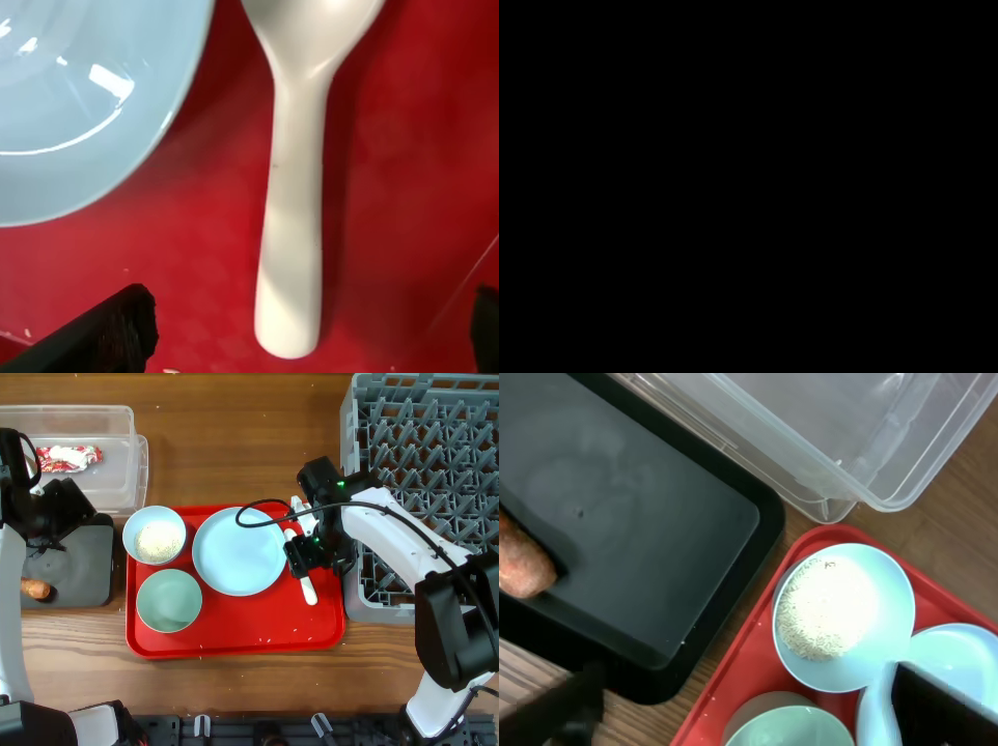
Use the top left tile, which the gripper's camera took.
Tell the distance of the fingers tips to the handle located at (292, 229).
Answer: I'd put it at 30 millimetres.
